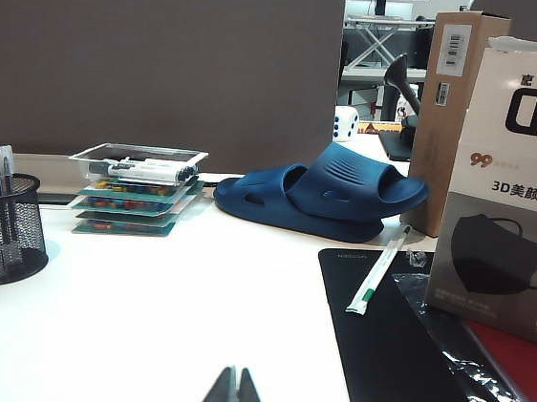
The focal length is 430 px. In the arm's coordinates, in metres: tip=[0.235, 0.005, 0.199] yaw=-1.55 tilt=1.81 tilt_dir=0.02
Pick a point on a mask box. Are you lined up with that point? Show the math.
Mask box: at (514, 192)
Spot straight below the gripper: below the picture
Gap right in the picture ≈ 0.204 m
Gap up in the picture ≈ 0.273 m
Picture right, in the arm's axes = (cos(yaw), sin(yaw)) = (cos(-1.55), sin(-1.55)) = (0.021, -1.000)
Picture up, in the arm's axes = (-sin(yaw), cos(yaw)) = (1.000, 0.021)
Move = gap right × picture right + gap up × picture up = 0.204 × (0.021, -1.000) + 0.273 × (1.000, 0.021) = (0.277, -0.198) m
New position = tip + move = (0.235, 0.005) + (0.277, -0.198) = (0.512, -0.193) m
Length of the move = √(0.277² + (-0.198)²) = 0.340 m
Lined up (within 0.02 m)? 0.340 ≥ 0.02, so no
